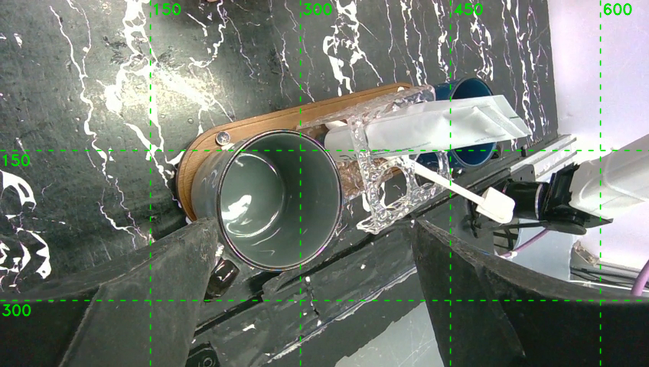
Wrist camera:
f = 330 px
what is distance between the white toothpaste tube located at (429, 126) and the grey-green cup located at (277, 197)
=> About 144 millimeters.
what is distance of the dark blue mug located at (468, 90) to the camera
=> About 335 millimeters.
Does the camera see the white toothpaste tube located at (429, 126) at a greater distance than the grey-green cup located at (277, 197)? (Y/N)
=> N.
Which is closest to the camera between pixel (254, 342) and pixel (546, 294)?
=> Pixel (546, 294).
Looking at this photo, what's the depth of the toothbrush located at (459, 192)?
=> About 293 millimeters.
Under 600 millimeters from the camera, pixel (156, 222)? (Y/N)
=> Y.
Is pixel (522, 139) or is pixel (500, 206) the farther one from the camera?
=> Pixel (522, 139).
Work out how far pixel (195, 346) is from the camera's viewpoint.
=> About 300 millimeters.
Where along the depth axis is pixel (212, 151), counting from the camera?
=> About 270 millimeters.
